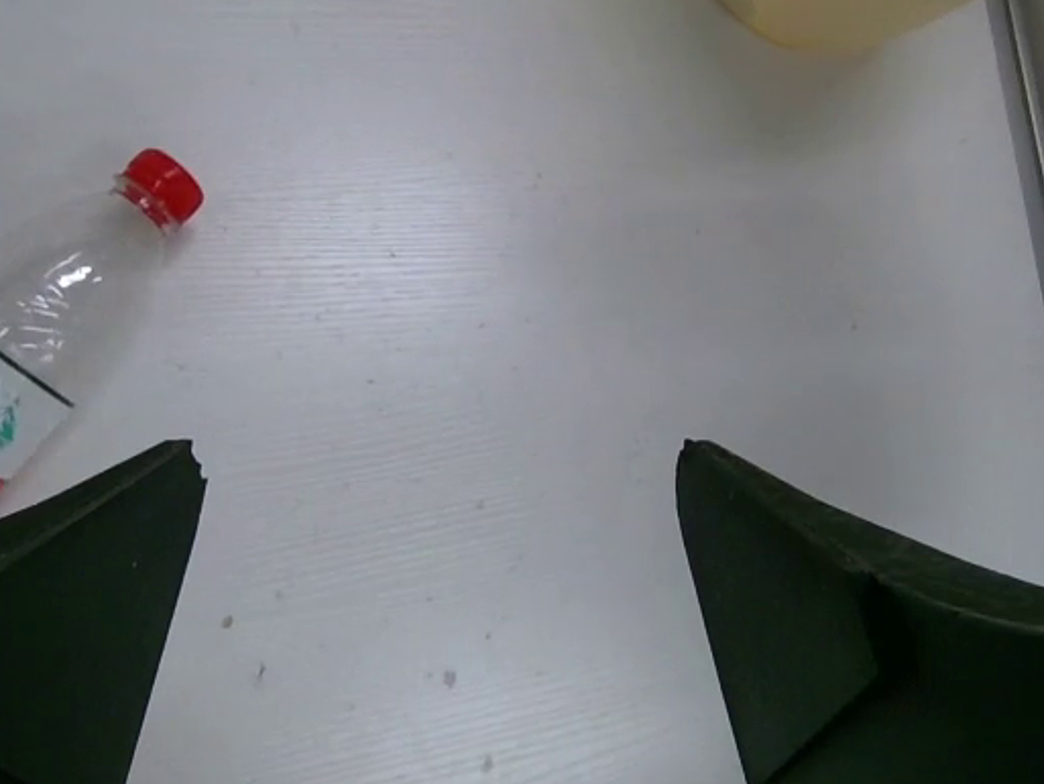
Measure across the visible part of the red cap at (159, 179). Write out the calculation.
Real size: about 3.0 cm
Endpoints: (136, 156), (192, 212)
Apparent size = sqrt((192 - 136)^2 + (212 - 156)^2) = 79 px
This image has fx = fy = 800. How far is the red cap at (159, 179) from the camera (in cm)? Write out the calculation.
Distance = focal length * real size / apparent size = 800 * 3.0 / 79 = 30.4 cm
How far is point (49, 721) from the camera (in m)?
0.097
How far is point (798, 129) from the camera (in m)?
0.490
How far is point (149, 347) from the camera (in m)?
0.351
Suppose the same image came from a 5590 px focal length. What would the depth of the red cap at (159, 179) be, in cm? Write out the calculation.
Distance = focal length * real size / apparent size = 5590 * 3.0 / 79 = 212.3 cm
